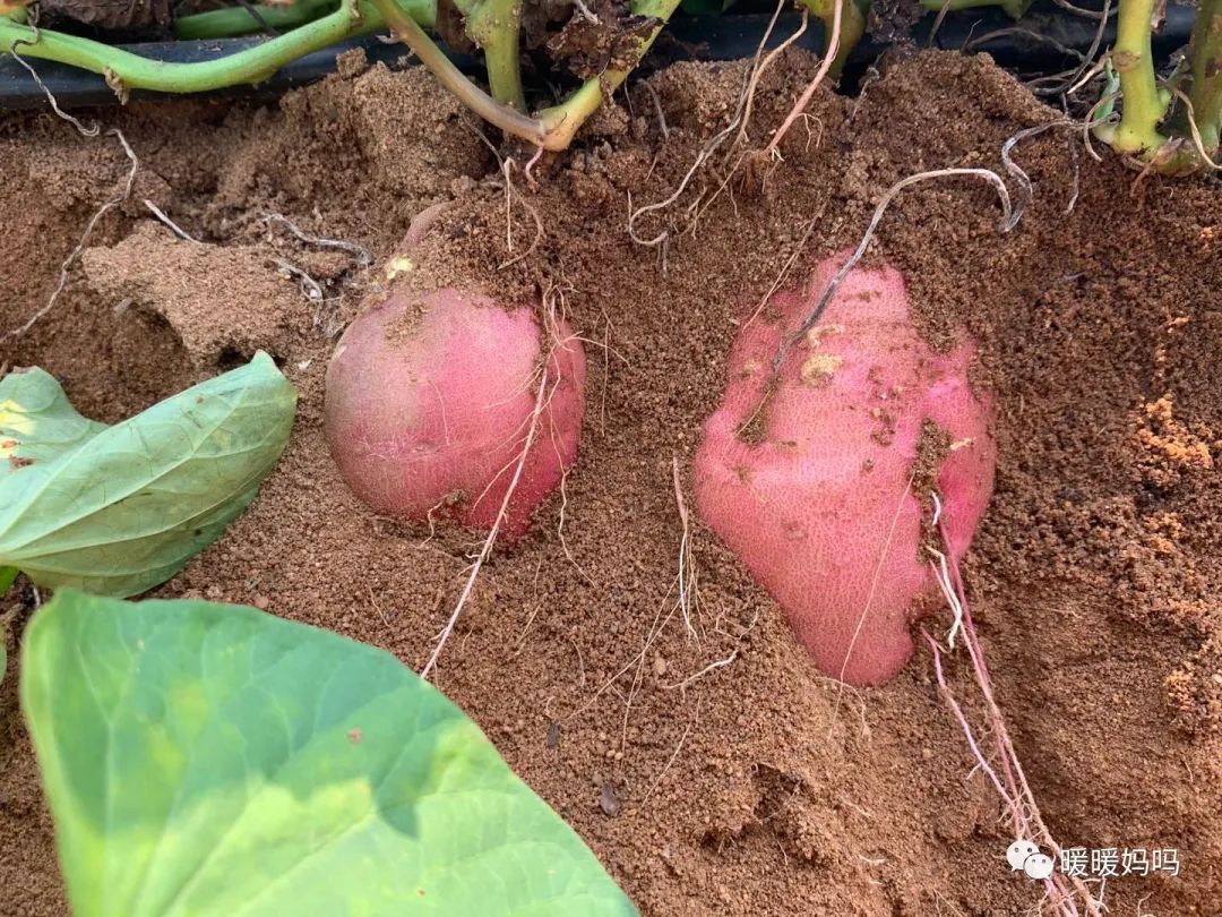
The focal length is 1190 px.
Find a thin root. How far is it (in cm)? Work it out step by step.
Position in the image: (491, 533)
Endpoints: (426, 677), (545, 365)
Apparent size = √((545 - 426)² + (677 - 365)²) = 334 px
Real size ≈ 11.3 cm
Distance = focal length · real size / apparent size = 1190 · 11.3 / 334 = 40.3 cm
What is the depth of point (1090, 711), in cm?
40.2
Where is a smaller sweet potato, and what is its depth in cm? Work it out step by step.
Position in the image: (453, 409)
Endpoints: (327, 392), (579, 426)
Apparent size = √((579 - 327)² + (426 - 392)²) = 254 px
Real size ≈ 8.8 cm
Distance = focal length · real size / apparent size = 1190 · 8.8 / 254 = 41.2 cm
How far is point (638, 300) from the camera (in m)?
0.438
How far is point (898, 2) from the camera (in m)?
0.439
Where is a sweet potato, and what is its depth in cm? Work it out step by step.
Position in the image: (844, 464)
Endpoints: (841, 256), (844, 677)
Apparent size = √((844 - 841)² + (677 - 256)²) = 421 px
Real size ≈ 14.7 cm
Distance = focal length · real size / apparent size = 1190 · 14.7 / 421 = 41.6 cm
